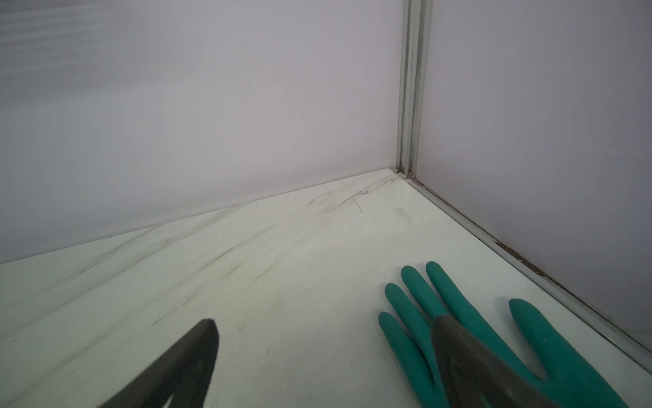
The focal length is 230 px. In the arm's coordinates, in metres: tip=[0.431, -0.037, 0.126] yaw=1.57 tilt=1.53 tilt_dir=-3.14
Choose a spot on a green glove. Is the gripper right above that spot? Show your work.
Green glove: at (539, 328)
Spot straight below the gripper: below the image
Gap right in the image: about 0.154 m
Gap up in the image: about 0.048 m
Image right, in the arm's axes = (cos(yaw), sin(yaw)) = (cos(1.57), sin(1.57)) = (0.001, 1.000)
Image up, in the arm's axes = (-sin(yaw), cos(yaw)) = (-1.000, 0.001)
Move = gap right * image right + gap up * image up = 0.154 * (0.001, 1.000) + 0.048 * (-1.000, 0.001) = (-0.048, 0.154) m
New position = tip + move = (0.431, -0.037) + (-0.048, 0.154) = (0.383, 0.117) m
Distance to move = sqrt((-0.048)^2 + 0.154^2) = 0.161 m
Lined up (within 0.02 m)? 0.161 >= 0.02, so no
